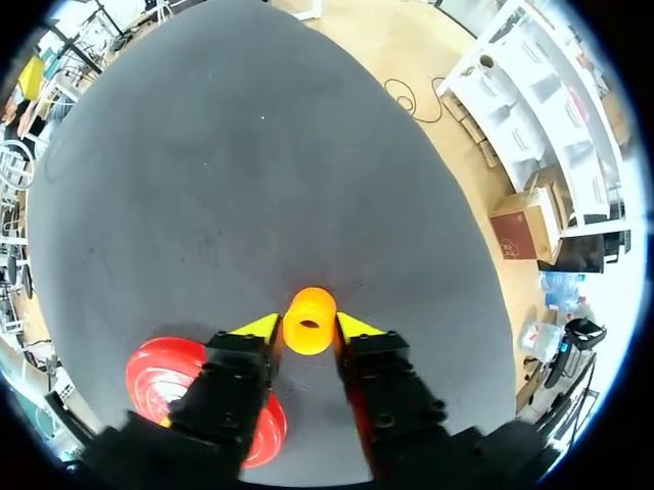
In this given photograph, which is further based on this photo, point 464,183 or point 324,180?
point 464,183

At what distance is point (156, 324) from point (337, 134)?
231 mm

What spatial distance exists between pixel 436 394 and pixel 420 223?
0.595 feet

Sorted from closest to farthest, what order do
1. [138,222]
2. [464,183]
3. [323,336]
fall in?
1. [323,336]
2. [138,222]
3. [464,183]

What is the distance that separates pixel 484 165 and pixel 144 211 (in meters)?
1.528

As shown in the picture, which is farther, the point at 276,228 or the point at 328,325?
the point at 276,228

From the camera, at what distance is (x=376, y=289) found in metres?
0.157

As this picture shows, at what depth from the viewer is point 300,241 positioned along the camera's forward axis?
15.6 centimetres

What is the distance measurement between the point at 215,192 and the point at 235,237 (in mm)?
40

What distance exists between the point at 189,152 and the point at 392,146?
17.5 centimetres

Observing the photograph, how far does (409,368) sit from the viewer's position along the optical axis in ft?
0.220

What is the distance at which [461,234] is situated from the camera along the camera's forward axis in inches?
6.34

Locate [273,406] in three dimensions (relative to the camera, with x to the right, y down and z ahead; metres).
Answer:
(-0.036, 0.145, 0.142)

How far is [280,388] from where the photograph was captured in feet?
0.493

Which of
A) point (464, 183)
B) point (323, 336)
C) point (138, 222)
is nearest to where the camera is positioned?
point (323, 336)

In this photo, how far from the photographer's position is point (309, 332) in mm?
104

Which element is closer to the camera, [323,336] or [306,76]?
[323,336]

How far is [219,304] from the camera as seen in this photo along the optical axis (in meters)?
0.151

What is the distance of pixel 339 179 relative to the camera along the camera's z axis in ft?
0.521

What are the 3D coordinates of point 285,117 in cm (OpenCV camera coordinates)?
(-2.4, -10.1, 15.9)

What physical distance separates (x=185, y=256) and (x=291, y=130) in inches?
5.27

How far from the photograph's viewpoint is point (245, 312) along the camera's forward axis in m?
0.152

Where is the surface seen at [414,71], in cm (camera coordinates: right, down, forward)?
(65.6, -110.1, 99.1)
